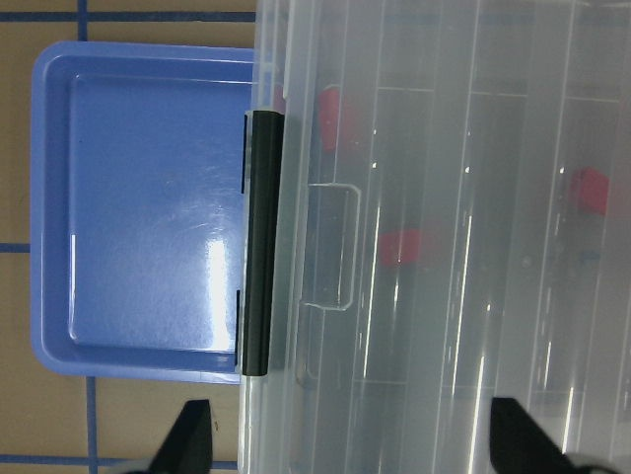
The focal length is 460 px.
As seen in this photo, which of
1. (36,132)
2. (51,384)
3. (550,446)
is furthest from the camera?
(51,384)

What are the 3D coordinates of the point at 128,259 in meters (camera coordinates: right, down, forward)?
(-0.202, 0.024, 0.483)

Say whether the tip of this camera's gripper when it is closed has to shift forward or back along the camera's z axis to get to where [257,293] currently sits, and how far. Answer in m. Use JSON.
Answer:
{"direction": "forward", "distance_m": 0.145}

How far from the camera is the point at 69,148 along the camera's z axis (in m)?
0.47

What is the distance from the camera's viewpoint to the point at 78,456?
50.3 cm

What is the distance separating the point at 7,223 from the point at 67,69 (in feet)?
0.57

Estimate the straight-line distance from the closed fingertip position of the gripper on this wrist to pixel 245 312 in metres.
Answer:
0.16

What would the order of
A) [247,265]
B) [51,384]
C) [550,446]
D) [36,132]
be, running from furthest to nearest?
1. [51,384]
2. [36,132]
3. [247,265]
4. [550,446]

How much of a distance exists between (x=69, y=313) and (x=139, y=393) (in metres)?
0.11

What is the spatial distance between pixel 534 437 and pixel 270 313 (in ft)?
0.69

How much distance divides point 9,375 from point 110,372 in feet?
0.42

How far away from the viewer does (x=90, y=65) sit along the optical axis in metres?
0.46

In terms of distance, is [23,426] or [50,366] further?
[23,426]

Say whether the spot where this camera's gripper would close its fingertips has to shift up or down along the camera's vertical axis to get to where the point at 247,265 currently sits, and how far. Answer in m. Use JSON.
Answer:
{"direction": "up", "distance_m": 0.039}

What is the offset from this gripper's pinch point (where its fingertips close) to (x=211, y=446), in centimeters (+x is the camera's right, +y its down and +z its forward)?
(-4.7, 1.0, -1.3)

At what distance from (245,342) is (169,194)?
232 mm

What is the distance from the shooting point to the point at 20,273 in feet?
1.60

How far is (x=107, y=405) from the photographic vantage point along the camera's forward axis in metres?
0.50

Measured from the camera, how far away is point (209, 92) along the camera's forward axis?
468mm

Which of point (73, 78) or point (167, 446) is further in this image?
point (73, 78)

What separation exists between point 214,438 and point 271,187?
330mm

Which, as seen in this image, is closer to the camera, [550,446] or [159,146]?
[550,446]

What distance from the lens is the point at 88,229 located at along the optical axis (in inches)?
18.93

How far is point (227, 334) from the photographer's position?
0.49 m

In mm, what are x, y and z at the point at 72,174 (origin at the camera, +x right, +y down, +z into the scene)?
(-258, -65, 476)

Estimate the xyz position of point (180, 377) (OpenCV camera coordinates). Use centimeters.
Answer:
(-14.3, 14.5, 46.9)

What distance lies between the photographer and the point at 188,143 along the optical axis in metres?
0.47
